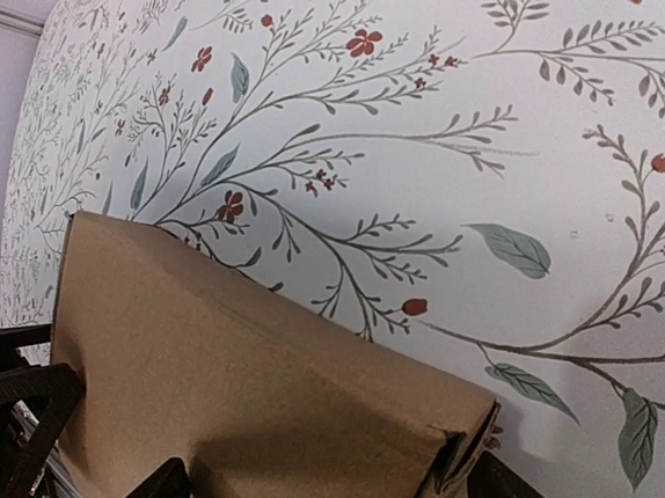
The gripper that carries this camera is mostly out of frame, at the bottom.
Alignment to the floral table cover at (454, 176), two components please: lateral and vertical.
right 1.5 in, up 2.6 in
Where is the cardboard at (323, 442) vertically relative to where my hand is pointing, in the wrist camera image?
up 0.6 in
